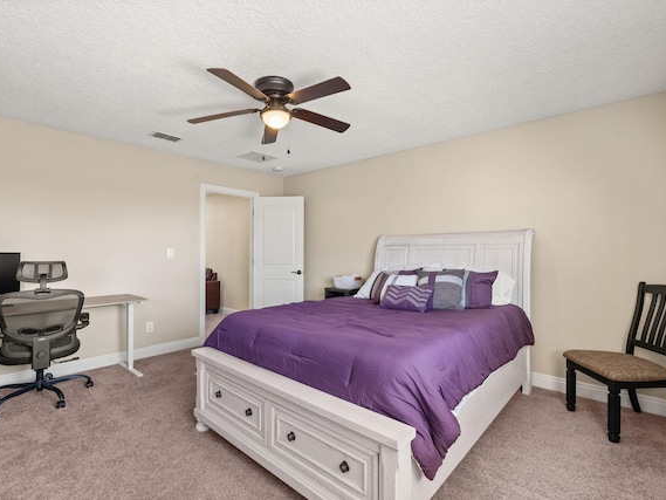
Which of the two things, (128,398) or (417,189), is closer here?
(128,398)

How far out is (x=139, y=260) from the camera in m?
4.18

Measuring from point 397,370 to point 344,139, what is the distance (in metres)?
2.86

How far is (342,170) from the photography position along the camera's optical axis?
490cm

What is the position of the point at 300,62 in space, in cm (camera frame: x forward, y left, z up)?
(226, 21, 122)

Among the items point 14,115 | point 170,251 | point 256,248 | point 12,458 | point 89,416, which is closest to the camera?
point 12,458

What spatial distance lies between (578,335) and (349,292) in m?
2.42

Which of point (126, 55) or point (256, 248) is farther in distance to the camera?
point (256, 248)

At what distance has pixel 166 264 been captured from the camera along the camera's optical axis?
14.5 feet

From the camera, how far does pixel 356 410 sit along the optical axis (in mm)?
1596

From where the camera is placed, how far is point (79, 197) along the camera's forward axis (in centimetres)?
372

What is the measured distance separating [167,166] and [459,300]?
378 centimetres

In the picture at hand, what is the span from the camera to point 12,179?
332cm

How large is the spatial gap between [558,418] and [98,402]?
3.68 m

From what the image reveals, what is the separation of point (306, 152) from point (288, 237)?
135 centimetres

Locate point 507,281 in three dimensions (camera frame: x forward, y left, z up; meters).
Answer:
(3.20, -1.63, -0.29)

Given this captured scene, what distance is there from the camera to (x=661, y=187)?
104 inches

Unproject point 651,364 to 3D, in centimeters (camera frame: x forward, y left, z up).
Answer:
(235, -220, -79)

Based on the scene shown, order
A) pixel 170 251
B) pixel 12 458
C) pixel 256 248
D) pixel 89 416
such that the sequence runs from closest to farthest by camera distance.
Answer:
pixel 12 458
pixel 89 416
pixel 170 251
pixel 256 248

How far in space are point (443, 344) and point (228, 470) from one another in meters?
1.43

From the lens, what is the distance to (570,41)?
6.62ft

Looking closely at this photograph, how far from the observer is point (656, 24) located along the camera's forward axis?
1.86 m

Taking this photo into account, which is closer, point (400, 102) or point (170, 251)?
point (400, 102)
